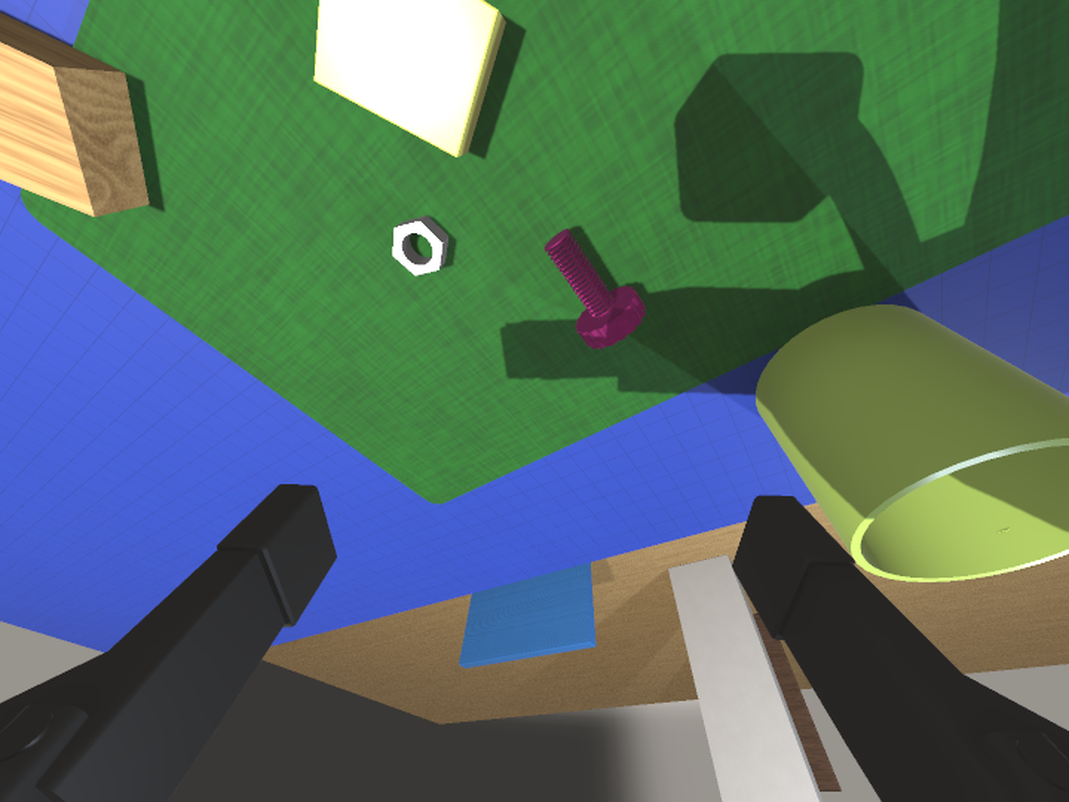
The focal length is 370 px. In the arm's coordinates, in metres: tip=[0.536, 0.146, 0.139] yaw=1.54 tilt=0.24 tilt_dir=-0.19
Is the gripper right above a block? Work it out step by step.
Block: at (412, 61)
Going straight down, the gripper lands at: (547, 321)
Gap right in the image ≈ -0.042 m
Gap up in the image ≈ 0.090 m
Image right, in the arm's axes = (cos(yaw), sin(yaw)) = (cos(1.54), sin(1.54)) = (0.031, 1.000)
Image up, in the arm's axes = (-sin(yaw), cos(yaw)) = (-1.000, 0.031)
Move = gap right × image right + gap up × image up = -0.042 × (0.031, 1.000) + 0.090 × (-1.000, 0.031) = (-0.091, -0.039) m
New position = tip + move = (0.536, 0.146) + (-0.091, -0.039) = (0.445, 0.107) m
Distance to move = √((-0.091)² + (-0.039)²) = 0.099 m
Lined up (within 0.02 m)? 0.099 ≥ 0.02, so no
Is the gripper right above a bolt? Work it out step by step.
Bolt: at (588, 285)
Going straight down, the gripper lands at: (547, 321)
Gap right in the image ≈ 0.015 m
Gap up in the image ≈ 0.024 m
Image right, in the arm's axes = (cos(yaw), sin(yaw)) = (cos(1.54), sin(1.54)) = (0.031, 1.000)
Image up, in the arm's axes = (-sin(yaw), cos(yaw)) = (-1.000, 0.031)
Move = gap right × image right + gap up × image up = 0.015 × (0.031, 1.000) + 0.024 × (-1.000, 0.031) = (-0.024, 0.016) m
New position = tip + move = (0.536, 0.146) + (-0.024, 0.016) = (0.512, 0.162) m
Distance to move = √((-0.024)² + 0.016²) = 0.029 m
Lined up (within 0.02 m)? 0.029 ≥ 0.02, so no
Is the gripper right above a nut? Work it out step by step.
Nut: at (410, 254)
Going straight down, the gripper lands at: (547, 321)
Gap right in the image ≈ -0.059 m
Gap up in the image ≈ 0.031 m
Image right, in the arm's axes = (cos(yaw), sin(yaw)) = (cos(1.54), sin(1.54)) = (0.031, 1.000)
Image up, in the arm's axes = (-sin(yaw), cos(yaw)) = (-1.000, 0.031)
Move = gap right × image right + gap up × image up = -0.059 × (0.031, 1.000) + 0.031 × (-1.000, 0.031) = (-0.033, -0.058) m
New position = tip + move = (0.536, 0.146) + (-0.033, -0.058) = (0.503, 0.088) m
Distance to move = √((-0.033)² + (-0.058)²) = 0.067 m
Lined up (within 0.02 m)? 0.067 ≥ 0.02, so no
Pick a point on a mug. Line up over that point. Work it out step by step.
Mug: at (916, 425)
Going straight down, the gripper lands at: (547, 321)
Gap right in the image ≈ 0.120 m
Gap up in the image ≈ 0.001 m
Image right, in the arm's axes = (cos(yaw), sin(yaw)) = (cos(1.54), sin(1.54)) = (0.031, 1.000)
Image up, in the arm's axes = (-sin(yaw), cos(yaw)) = (-1.000, 0.031)
Move = gap right × image right + gap up × image up = 0.120 × (0.031, 1.000) + 0.001 × (-1.000, 0.031) = (0.003, 0.120) m
New position = tip + move = (0.536, 0.146) + (0.003, 0.120) = (0.539, 0.266) m
Distance to move = √(0.003² + 0.120²) = 0.120 m
Already lined up (within 0.02 m)? 0.120 ≥ 0.02, so no
